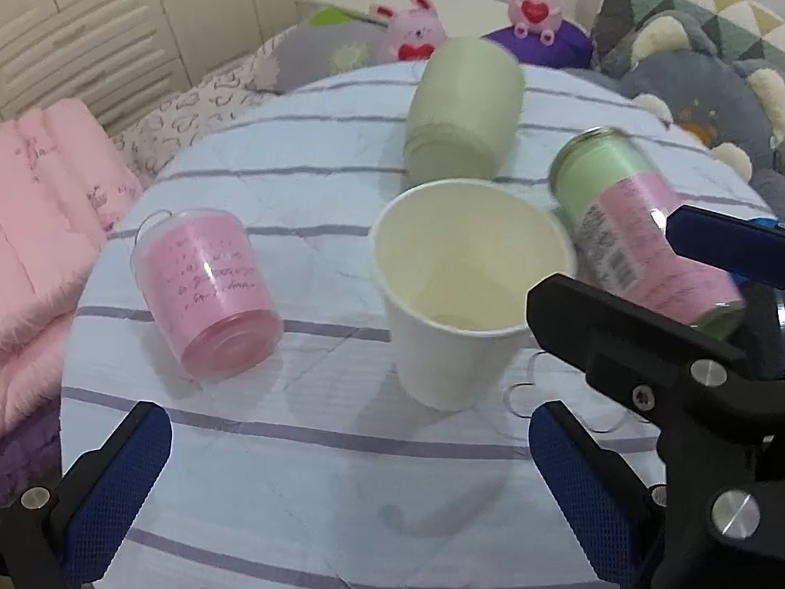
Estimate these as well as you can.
Suppose someone mistakenly exchanged the positions of the green cup at pixel (463, 115) and the small pink cup at pixel (194, 267). Would the small pink cup at pixel (194, 267) end up on the right or left of the green cup at pixel (463, 115) from this camera's view? right
After a 90-degree clockwise rotation of the image, is the green cup at pixel (463, 115) positioned above or below the small pink cup at pixel (194, 267)? below
